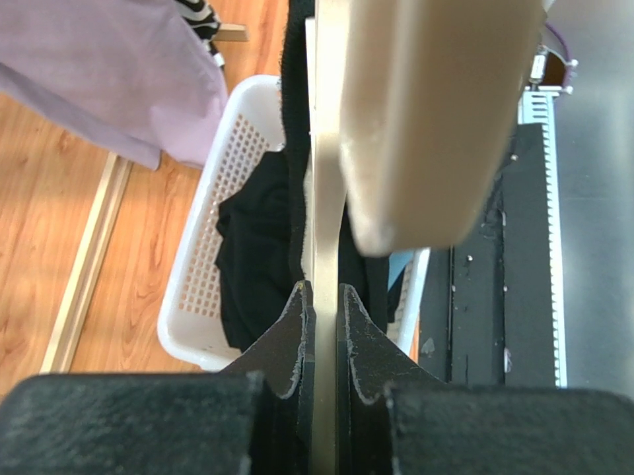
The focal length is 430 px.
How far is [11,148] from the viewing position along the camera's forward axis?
0.69m

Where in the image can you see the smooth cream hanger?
(428, 119)

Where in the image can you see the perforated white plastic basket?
(214, 208)

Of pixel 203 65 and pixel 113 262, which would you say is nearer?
pixel 203 65

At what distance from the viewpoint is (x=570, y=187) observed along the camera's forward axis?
1.751 feet

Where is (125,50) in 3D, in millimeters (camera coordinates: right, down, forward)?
(-197, -193, 448)

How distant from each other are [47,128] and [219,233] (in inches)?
16.01

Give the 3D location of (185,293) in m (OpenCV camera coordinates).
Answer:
(-0.147, 0.063, 0.486)

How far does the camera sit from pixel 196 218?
19.29 inches

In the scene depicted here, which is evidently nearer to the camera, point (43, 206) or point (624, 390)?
point (624, 390)

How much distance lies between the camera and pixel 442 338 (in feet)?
1.71

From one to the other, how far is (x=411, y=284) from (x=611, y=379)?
26.4 centimetres

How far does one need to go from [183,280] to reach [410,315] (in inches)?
9.80

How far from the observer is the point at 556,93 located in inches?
22.53

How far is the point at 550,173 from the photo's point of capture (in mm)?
543

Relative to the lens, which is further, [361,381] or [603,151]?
[603,151]

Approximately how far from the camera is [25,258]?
2.078 ft

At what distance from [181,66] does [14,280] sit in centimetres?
40.9

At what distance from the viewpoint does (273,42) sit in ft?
2.21
